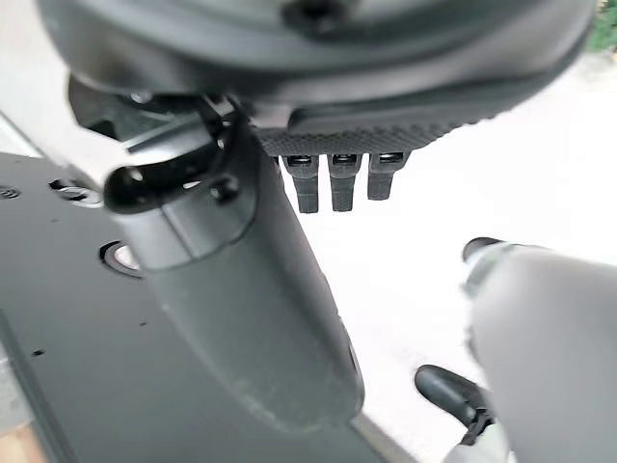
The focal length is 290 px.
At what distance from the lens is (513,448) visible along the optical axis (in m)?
0.143

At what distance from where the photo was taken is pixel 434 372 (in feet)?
1.650

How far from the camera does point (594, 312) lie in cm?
14.4

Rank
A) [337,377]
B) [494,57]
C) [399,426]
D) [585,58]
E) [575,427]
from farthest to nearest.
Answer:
[399,426] → [585,58] → [575,427] → [337,377] → [494,57]

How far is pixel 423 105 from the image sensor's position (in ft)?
0.186

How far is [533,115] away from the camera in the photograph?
42.3 centimetres

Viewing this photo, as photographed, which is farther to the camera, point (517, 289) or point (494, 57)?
point (517, 289)

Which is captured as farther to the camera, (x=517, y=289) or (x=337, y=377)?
(x=517, y=289)

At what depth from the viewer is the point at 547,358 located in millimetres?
148

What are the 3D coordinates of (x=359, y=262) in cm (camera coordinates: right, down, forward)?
(10.4, 4.4, 57.0)

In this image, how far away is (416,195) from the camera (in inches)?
20.20

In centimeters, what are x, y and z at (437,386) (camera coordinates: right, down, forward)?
(22.3, 24.9, 49.3)

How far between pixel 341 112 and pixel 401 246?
1.644ft

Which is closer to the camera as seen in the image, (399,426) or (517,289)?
(517,289)

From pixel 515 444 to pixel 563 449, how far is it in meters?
0.027

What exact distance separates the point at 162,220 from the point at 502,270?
0.745 ft

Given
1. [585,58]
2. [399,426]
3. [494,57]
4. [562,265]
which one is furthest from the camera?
[399,426]

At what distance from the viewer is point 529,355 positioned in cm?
15.7

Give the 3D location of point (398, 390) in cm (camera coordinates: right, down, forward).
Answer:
(17.1, 27.7, 53.5)

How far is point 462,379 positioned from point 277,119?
0.565 m

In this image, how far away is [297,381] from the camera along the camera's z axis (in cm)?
7.5

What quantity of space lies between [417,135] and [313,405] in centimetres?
7.8

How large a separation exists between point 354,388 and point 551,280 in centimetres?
15.9
